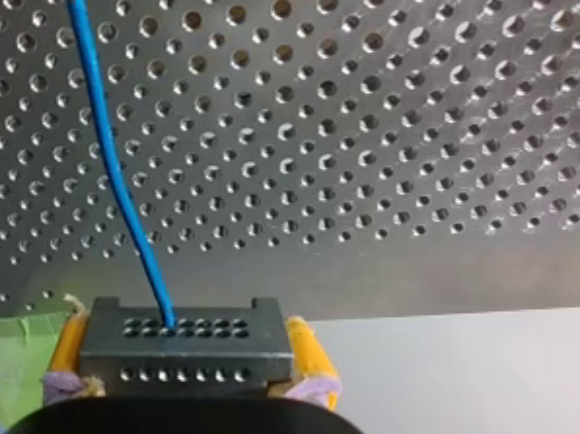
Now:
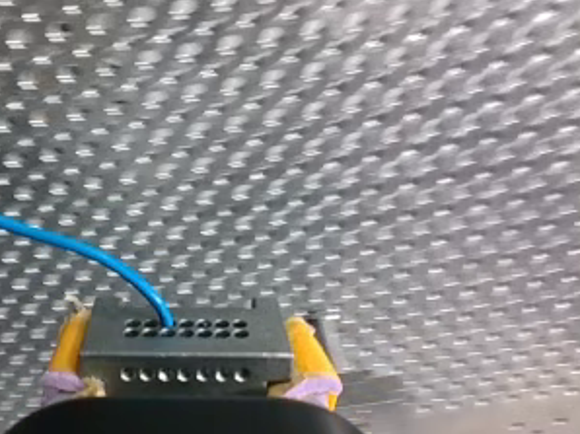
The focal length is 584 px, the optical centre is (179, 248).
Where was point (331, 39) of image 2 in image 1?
out of view
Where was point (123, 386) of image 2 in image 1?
moved
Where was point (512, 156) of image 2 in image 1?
out of view
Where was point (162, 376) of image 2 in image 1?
moved
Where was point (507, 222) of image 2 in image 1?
out of view
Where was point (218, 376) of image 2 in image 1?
moved
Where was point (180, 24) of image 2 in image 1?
out of view
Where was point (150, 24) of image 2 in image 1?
out of view
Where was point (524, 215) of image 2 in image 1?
out of view
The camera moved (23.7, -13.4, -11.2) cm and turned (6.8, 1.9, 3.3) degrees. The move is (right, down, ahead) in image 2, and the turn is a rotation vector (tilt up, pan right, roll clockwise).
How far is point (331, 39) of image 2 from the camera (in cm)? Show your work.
Match in image 1: out of view, so can't triangulate
Depth ≈ 28.3 cm
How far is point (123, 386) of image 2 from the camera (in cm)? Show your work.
Match in image 1: it moved, so can't triangulate
Depth ≈ 12.0 cm
